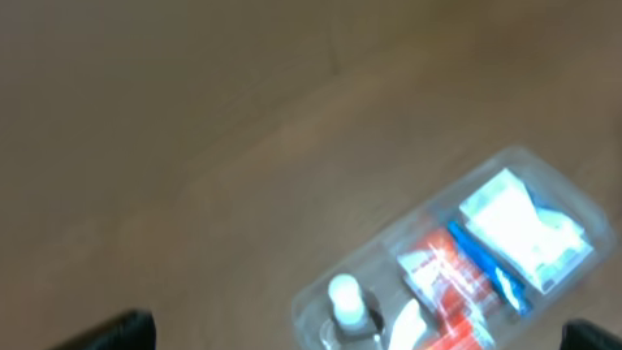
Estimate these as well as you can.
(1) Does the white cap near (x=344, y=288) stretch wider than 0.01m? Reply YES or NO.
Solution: YES
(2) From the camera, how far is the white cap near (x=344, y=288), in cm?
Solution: 39.8cm
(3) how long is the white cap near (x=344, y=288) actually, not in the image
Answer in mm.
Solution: 52mm
